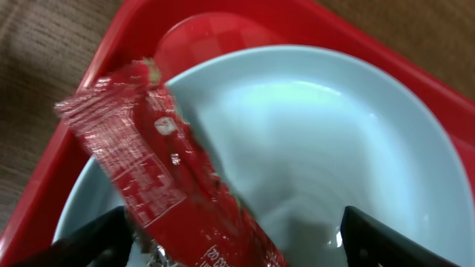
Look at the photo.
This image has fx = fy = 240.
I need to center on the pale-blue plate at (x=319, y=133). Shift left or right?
right
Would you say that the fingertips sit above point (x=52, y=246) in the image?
yes
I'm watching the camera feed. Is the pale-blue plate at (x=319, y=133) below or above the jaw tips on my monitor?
above
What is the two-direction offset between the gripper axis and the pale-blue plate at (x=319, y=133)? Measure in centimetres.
4.1 centimetres right, 2.1 centimetres up
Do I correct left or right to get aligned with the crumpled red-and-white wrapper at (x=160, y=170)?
left
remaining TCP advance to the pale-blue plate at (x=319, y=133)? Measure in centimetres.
3.5 centimetres
